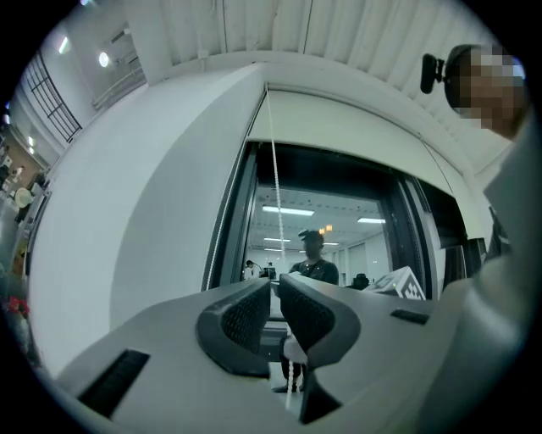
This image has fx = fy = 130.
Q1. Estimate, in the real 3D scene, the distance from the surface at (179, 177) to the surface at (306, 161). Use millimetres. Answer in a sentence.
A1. The surface at (179, 177) and the surface at (306, 161) are 564 mm apart.

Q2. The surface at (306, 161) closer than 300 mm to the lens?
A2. No

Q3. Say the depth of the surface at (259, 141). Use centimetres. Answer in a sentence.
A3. The distance between the lens and the surface at (259, 141) is 51.6 cm.

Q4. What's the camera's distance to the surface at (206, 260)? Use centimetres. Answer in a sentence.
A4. In this image, the depth of the surface at (206, 260) is roughly 29.7 cm.

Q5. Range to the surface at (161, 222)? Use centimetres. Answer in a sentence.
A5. The z-distance from the camera to the surface at (161, 222) is 15.3 cm.

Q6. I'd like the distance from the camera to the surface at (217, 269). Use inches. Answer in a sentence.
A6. The surface at (217, 269) has a depth from the camera of 12.2 in.

